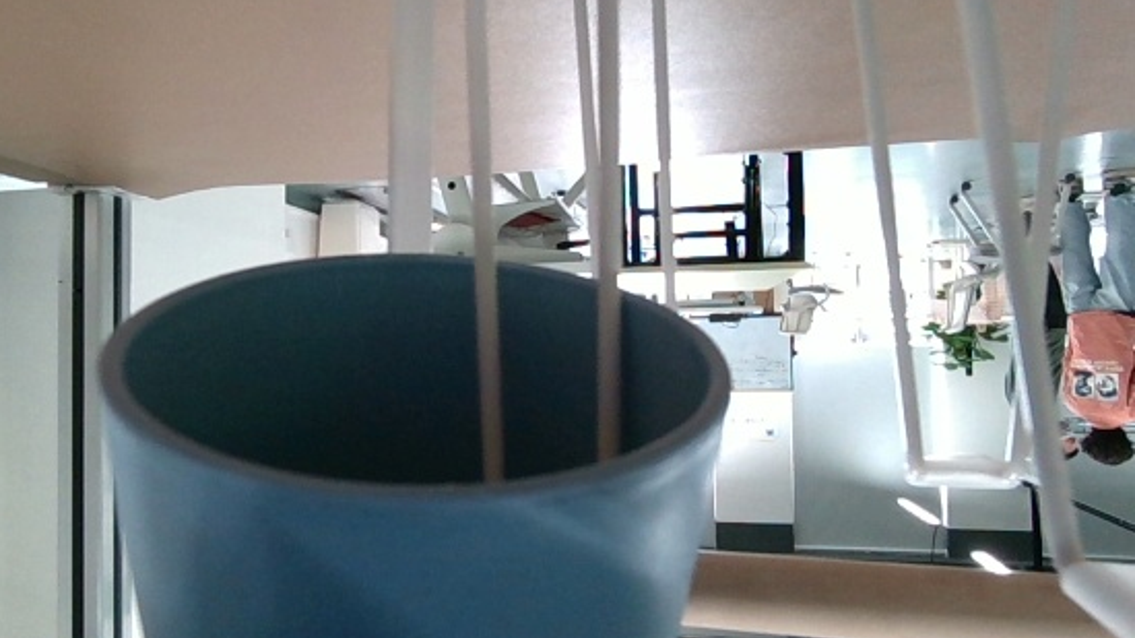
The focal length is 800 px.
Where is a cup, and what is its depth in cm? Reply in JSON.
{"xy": [415, 595], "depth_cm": 7.3}
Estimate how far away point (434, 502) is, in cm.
7.0
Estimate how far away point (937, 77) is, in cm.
37.6
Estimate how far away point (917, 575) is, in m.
0.134
